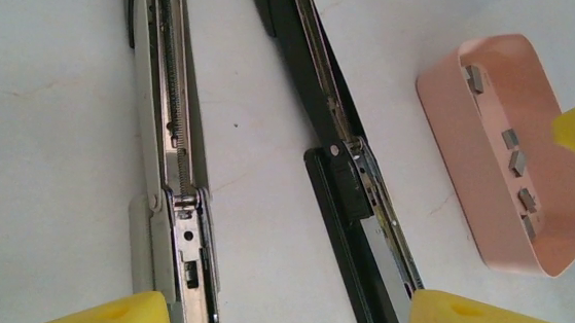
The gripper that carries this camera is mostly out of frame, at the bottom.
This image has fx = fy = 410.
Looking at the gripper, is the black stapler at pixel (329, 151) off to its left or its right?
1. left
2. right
2

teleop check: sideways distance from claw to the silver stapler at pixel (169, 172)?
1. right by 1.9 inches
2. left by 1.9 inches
2

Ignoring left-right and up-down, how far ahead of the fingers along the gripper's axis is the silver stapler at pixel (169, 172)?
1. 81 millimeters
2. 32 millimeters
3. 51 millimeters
1

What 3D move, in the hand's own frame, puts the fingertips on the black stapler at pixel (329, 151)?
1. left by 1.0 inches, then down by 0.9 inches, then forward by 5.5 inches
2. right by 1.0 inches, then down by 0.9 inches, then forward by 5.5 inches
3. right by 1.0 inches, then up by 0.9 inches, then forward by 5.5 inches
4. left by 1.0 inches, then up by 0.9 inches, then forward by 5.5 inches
2

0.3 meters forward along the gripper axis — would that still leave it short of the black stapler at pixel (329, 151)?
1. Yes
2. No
2

